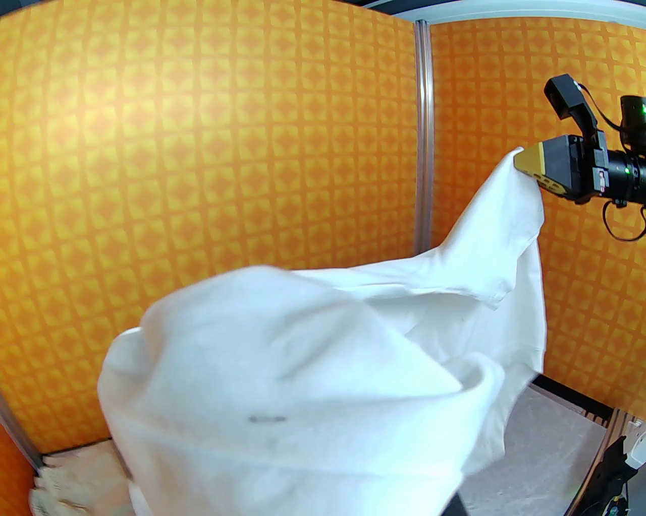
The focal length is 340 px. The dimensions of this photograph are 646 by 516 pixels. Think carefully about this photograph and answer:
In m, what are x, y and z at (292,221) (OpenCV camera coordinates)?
(-0.063, -0.096, 0.720)

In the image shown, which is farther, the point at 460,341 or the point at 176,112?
the point at 176,112

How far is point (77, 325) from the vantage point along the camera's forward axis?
49.4 cm

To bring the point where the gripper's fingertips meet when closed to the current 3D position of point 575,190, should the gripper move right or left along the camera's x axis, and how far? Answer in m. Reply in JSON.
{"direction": "right", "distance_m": 0.272}

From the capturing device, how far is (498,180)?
0.300m

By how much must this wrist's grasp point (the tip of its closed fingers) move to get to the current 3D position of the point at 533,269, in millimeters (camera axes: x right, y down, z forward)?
(234, -43, 223)

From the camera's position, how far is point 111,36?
371 millimetres

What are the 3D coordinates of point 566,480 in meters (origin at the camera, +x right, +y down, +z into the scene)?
(0.459, 0.401, 0.388)

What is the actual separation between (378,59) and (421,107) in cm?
18.3

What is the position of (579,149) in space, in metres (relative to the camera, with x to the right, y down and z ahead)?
(0.271, -0.125, 0.257)

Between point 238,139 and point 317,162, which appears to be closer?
point 238,139

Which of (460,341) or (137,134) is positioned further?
(137,134)

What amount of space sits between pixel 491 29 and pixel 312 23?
43.2cm

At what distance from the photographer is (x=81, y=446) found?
0.512 meters

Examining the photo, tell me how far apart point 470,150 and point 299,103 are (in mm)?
443

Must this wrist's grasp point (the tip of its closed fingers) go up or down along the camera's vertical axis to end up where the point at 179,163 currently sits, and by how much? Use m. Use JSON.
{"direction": "up", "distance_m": 0.230}

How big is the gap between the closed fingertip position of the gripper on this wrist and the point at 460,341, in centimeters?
27.2

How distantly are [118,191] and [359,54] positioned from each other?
600 millimetres

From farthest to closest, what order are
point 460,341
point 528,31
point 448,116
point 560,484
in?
point 448,116 > point 528,31 > point 560,484 > point 460,341

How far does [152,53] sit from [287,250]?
1.651 feet

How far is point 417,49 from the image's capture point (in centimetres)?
75.2

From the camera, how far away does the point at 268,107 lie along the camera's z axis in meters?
0.599

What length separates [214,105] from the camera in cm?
53.7

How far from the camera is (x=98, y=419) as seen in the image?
55.6 centimetres

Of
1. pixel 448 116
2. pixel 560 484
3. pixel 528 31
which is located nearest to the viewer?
pixel 560 484

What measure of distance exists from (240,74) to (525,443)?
0.907 metres

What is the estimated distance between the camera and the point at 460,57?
67.5 centimetres
